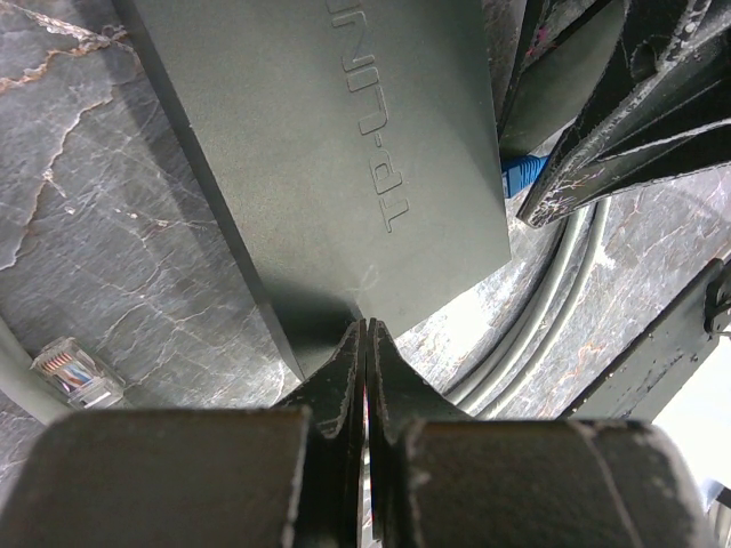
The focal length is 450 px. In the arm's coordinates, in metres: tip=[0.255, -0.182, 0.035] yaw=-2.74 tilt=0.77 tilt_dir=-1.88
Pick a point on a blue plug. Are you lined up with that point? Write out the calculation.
Blue plug: pixel (521, 171)
Spot straight below the gripper: (358, 325)
Error right in the image ≈ 0.085 m
Error up in the image ≈ 0.047 m
Image right, in the arm's axes = (cos(yaw), sin(yaw)) = (cos(-2.74), sin(-2.74)) = (-0.920, -0.391)
Image up, in the arm's axes = (-sin(yaw), cos(yaw)) = (0.391, -0.920)
Move = error right · image right + error up · image up = 0.085 · (-0.920, -0.391) + 0.047 · (0.391, -0.920) = (-0.060, -0.076) m
New position = tip + move = (0.255, -0.182) + (-0.060, -0.076) = (0.195, -0.258) m
Distance to move = √((-0.060)² + (-0.076)²) = 0.097 m
Lined up (within 0.02 m)? 0.097 ≥ 0.02, so no
